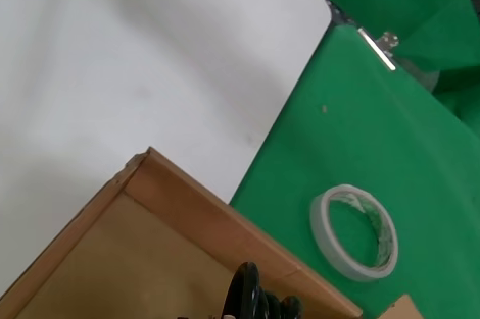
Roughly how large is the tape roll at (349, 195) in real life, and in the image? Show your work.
Real size ≈ 8.9 cm
Edge pixels: (332, 188), (378, 279)
Size in the image = √((378 - 332)² + (279 - 188)²) = 102 px
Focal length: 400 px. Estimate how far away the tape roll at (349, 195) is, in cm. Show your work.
Distance = focal length · real size / size in the image = 400 · 8.9 / 102 = 34.9 cm
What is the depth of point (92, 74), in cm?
31.2
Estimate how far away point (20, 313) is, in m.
0.217
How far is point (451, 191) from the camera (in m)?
0.492
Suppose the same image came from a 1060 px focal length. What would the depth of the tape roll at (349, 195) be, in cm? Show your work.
Distance = focal length · real size / size in the image = 1060 · 8.9 / 102 = 92.5 cm
